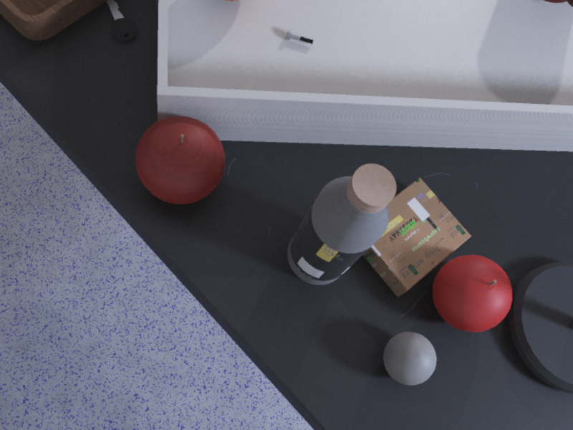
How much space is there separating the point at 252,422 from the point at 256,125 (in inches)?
38.84

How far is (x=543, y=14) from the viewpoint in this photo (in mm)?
694

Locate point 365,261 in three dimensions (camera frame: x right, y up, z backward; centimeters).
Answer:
(7.1, -4.2, -55.0)

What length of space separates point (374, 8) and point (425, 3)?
0.059 metres

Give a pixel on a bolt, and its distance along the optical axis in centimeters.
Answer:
(298, 37), 61.0 centimeters

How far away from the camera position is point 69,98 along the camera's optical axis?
0.552m

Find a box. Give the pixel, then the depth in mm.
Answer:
(415,238), 540 mm

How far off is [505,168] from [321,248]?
0.259m

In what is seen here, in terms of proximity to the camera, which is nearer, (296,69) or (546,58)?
(296,69)

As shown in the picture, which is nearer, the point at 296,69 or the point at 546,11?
the point at 296,69

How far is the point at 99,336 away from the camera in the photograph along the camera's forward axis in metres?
1.369

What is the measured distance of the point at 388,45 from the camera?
63.7 centimetres

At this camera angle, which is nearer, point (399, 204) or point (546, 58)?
point (399, 204)

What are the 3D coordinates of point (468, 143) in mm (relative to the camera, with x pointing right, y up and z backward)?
(180, 70, -604)

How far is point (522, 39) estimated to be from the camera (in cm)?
67.5

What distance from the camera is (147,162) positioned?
0.485 metres

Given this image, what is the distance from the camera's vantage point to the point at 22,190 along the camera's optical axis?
4.760 ft

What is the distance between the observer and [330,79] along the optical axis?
608 millimetres

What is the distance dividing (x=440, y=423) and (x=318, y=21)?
0.403 metres
